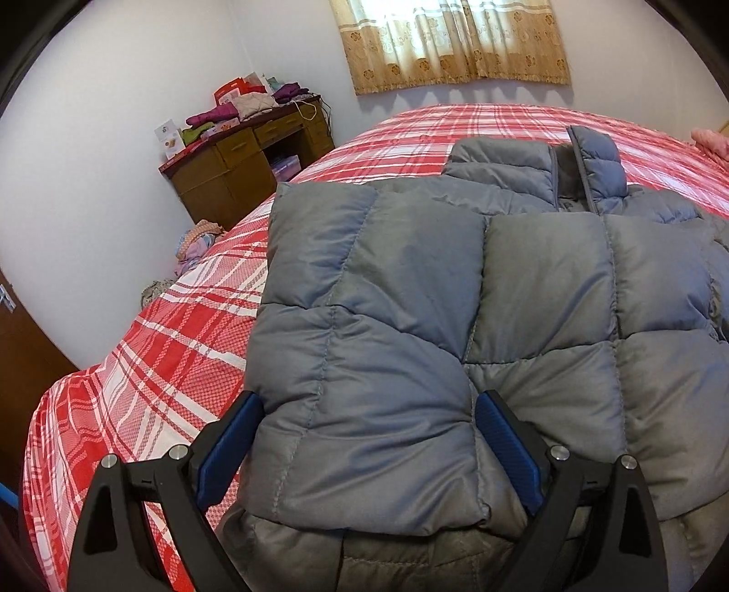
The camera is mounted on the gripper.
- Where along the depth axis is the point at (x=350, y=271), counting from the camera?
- Close to 11.6 centimetres.
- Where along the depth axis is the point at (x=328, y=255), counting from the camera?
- Close to 11.9 centimetres.
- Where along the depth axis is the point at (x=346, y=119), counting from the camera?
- Close to 178.1 centimetres.
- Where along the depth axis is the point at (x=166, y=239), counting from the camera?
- Close to 141.0 centimetres.
